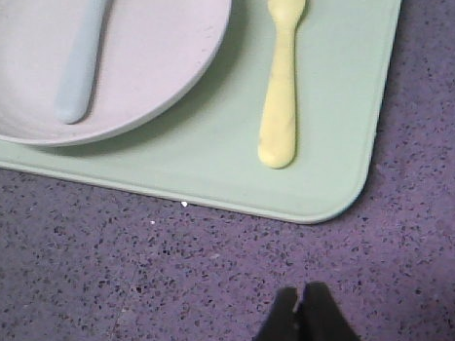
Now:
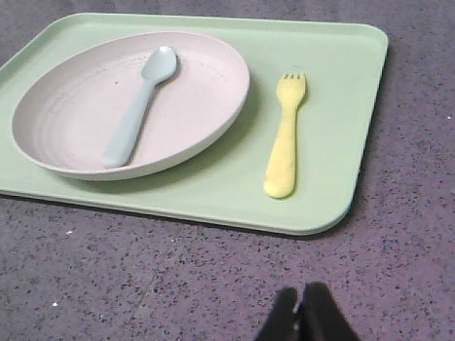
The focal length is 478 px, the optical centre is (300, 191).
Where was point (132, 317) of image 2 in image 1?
[116, 323]
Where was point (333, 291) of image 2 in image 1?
[343, 295]
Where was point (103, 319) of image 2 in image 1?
[83, 325]
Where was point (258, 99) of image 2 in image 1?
[245, 10]
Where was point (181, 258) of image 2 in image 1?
[165, 247]
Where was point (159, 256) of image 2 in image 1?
[139, 244]
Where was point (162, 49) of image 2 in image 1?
out of view
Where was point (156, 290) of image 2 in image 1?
[139, 290]
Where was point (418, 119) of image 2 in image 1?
[451, 45]
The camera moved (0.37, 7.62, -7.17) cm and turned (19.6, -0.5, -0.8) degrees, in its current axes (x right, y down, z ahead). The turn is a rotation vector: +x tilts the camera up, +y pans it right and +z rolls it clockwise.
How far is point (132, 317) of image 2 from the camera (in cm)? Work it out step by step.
Match in image 1: (116, 323)
Lens distortion: small
Without the rotation = (116, 323) rotated by (-19.6, 0.5, 0.8) degrees = (86, 522)
Disparity in y = 522 - 317 = 205 px
Pixels from centre = 522 - 191 = 331 px
Depth = (focal length · move down - pixels from centre · move ahead) / disparity = (478 · 7.62 - 331 · (-7.17)) / 205 = (3642.36 - (-2373.27)) / 205 = 6015.63 / 205 = 29.3 cm
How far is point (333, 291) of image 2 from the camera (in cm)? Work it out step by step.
Match in image 1: (343, 295)
Lens distortion: small
Without the rotation = (343, 295) rotated by (-19.6, 0.5, 0.8) degrees = (351, 489)
Disparity in y = 489 - 291 = 198 px
Pixels from centre = 489 - 191 = 298 px
Depth = (focal length · move down - pixels from centre · move ahead) / disparity = (478 · 7.62 - 298 · (-7.17)) / 198 = (3642.36 - (-2136.66)) / 198 = 5779.02 / 198 = 29.2 cm
